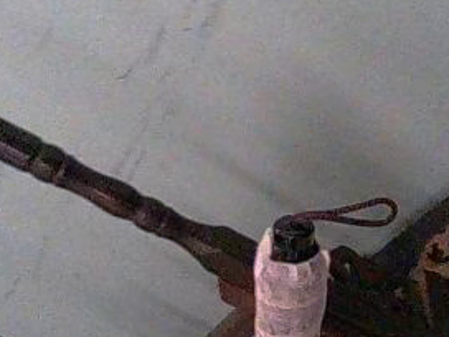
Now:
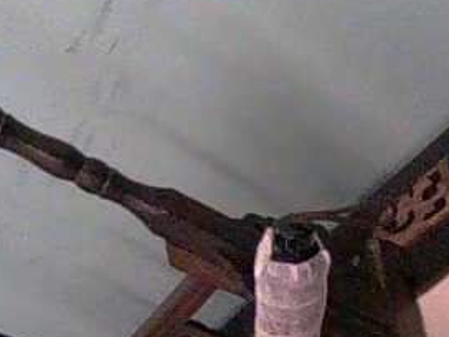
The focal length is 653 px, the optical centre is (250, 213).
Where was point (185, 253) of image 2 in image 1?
[236, 289]
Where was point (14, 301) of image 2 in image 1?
[57, 312]
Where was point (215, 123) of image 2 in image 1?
[262, 148]
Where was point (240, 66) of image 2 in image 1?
[289, 95]
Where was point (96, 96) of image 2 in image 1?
[146, 121]
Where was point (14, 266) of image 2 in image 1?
[59, 279]
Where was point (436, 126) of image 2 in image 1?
out of view
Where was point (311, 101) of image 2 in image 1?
[358, 129]
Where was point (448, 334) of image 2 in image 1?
out of view
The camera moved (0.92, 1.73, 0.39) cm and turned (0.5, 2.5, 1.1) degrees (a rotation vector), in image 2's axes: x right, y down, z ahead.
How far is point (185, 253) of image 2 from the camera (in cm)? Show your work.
Match in image 1: (236, 289)
Lens distortion: small
Without the rotation = (236, 289) rotated by (-0.5, -2.5, -1.1) degrees = (209, 295)
Disparity in y = 295 − 253 = 42 px
Pixels from centre = 295 − 213 = 82 px
Depth = (focal length × move down − pixels from centre × move ahead) ÷ disparity = (653 × 1.73 − 82 × 0.39) ÷ 42 = (1129.69 − 31.98) ÷ 42 = 1097.71 ÷ 42 = 26.1 cm
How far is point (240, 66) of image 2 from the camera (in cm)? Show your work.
Match in image 1: (289, 95)
Lens distortion: small
Without the rotation = (289, 95) rotated by (-0.5, -2.5, -1.1) degrees = (258, 101)
Disparity in y = 101 − 66 = 35 px
Pixels from centre = 101 − 213 = -112 px
Depth = (focal length × move down − pixels from centre × move ahead) ÷ disparity = (653 × 1.73 − (-112) × 0.39) ÷ 35 = (1129.69 − (-43.68)) ÷ 35 = 1173.37 ÷ 35 = 33.5 cm
